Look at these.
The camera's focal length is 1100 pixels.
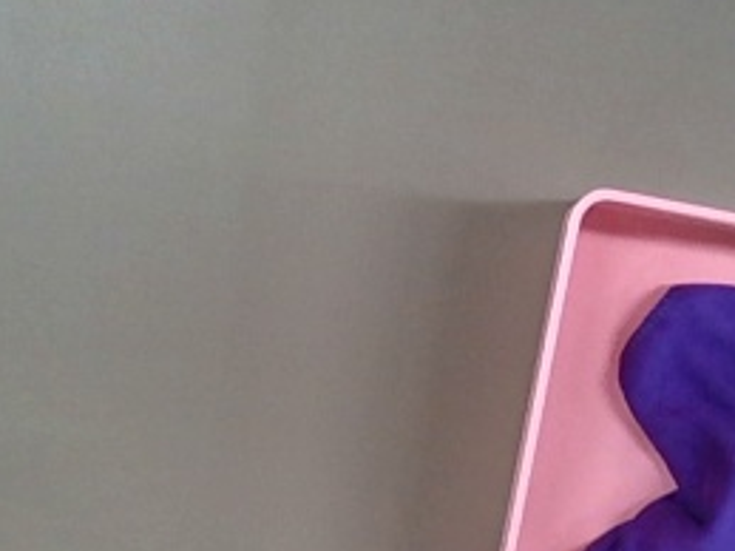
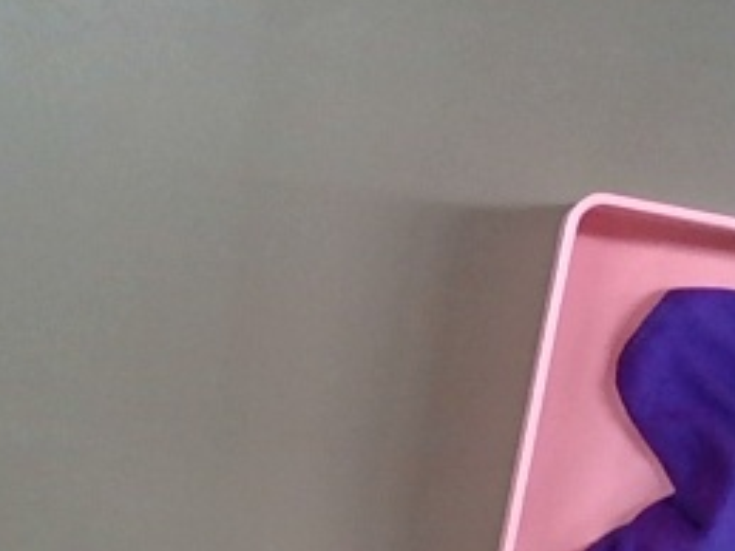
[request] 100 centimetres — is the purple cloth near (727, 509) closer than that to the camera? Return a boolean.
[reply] true
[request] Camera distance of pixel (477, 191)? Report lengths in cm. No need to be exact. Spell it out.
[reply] fifty-five centimetres
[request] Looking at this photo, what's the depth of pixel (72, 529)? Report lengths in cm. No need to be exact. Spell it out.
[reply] fifty-eight centimetres
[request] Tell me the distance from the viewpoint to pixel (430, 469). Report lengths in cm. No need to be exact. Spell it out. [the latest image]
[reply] fifty-seven centimetres
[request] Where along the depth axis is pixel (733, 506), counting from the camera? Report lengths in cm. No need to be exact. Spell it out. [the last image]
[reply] fifty-two centimetres
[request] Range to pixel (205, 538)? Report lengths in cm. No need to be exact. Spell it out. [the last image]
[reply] fifty-eight centimetres
